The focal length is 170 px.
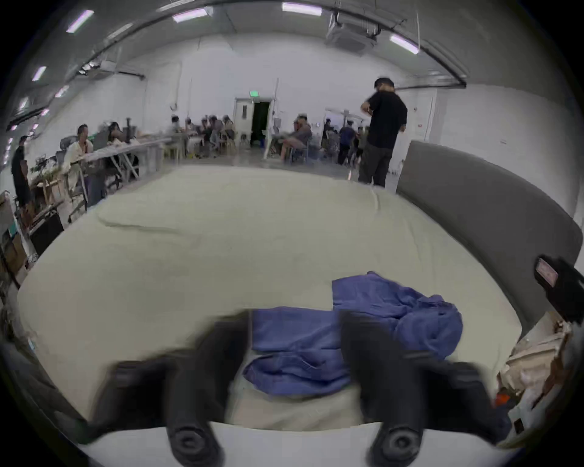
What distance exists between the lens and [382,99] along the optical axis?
4.555 feet

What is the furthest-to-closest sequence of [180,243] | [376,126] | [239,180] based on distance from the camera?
[376,126] > [239,180] > [180,243]

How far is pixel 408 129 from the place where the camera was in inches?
230.37

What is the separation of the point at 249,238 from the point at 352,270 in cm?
28.7

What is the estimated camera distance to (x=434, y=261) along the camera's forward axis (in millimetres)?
500

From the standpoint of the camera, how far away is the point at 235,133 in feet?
14.95

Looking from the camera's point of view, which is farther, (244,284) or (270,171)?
(270,171)

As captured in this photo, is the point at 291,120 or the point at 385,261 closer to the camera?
the point at 385,261

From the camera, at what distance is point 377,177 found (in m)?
1.89

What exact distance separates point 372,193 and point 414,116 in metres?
8.42

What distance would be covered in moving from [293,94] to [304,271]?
23.573 feet

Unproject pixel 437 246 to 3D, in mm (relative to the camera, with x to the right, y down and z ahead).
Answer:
(650, 57, 598)

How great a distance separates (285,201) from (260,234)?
28.6 centimetres

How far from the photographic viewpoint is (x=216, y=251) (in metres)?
0.40

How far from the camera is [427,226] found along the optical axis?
78.1cm

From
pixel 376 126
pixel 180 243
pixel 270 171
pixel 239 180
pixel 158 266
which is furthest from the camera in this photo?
pixel 376 126

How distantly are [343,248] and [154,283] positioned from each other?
19.57 inches

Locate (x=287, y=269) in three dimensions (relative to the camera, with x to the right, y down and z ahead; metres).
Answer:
(-0.012, 0.081, 0.391)

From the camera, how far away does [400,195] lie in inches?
49.06

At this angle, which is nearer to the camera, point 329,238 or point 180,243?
point 180,243

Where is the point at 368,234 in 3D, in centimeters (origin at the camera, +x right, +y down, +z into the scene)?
(27.6, 0.2, 58.7)

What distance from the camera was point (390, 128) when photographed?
1542mm

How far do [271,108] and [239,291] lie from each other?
7.11 m
